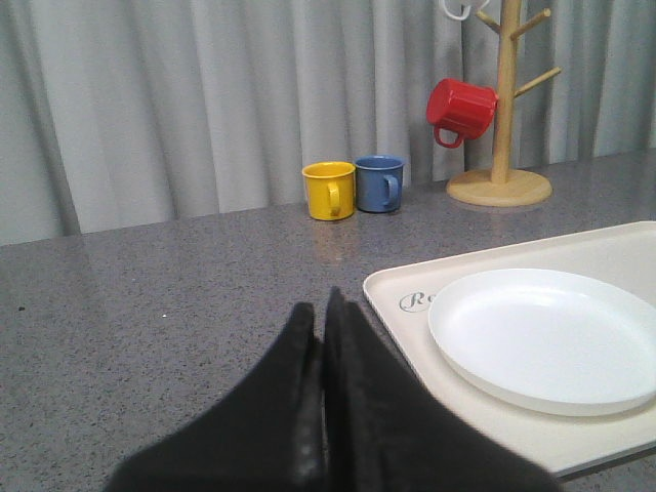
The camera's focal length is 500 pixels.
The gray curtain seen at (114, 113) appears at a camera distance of 699mm.
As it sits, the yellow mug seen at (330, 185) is 67mm tall.
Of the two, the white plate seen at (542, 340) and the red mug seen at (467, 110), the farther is the red mug.
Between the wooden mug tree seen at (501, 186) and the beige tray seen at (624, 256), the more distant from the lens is the wooden mug tree.
